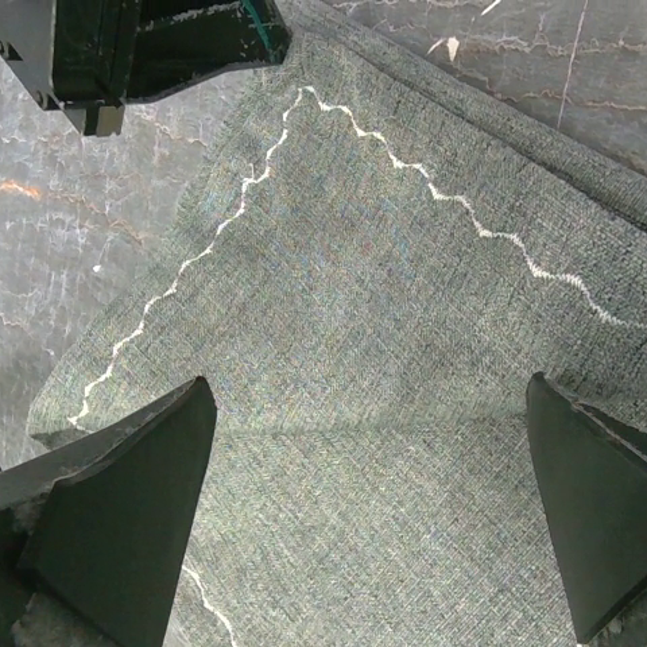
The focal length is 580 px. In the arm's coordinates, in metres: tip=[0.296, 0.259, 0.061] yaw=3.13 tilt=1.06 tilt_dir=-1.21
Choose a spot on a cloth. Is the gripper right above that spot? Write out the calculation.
Cloth: at (414, 255)
Going straight down, the gripper lands at: (448, 385)
Error right in the picture ≈ -0.009 m
Error up in the picture ≈ 0.042 m
Picture right, in the arm's axes = (cos(yaw), sin(yaw)) = (cos(3.13), sin(3.13)) = (-1.000, 0.012)
Picture up, in the arm's axes = (-sin(yaw), cos(yaw)) = (-0.012, -1.000)
Move = error right · picture right + error up · picture up = -0.009 · (-1.000, 0.012) + 0.042 · (-0.012, -1.000) = (0.008, -0.042) m
Goal = tip + move = (0.296, 0.259) + (0.008, -0.042) = (0.304, 0.217) m
Distance to move = √(0.008² + (-0.042)²) = 0.043 m
Lined up (within 0.02 m)? 0.043 ≥ 0.02, so no
